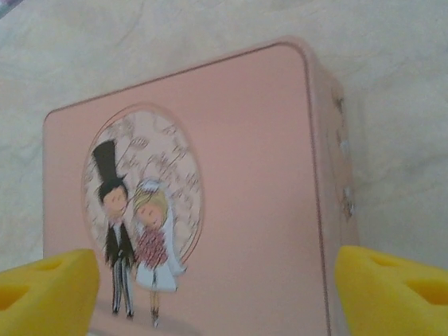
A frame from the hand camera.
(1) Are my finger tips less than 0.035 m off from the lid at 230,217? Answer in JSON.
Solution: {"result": false}
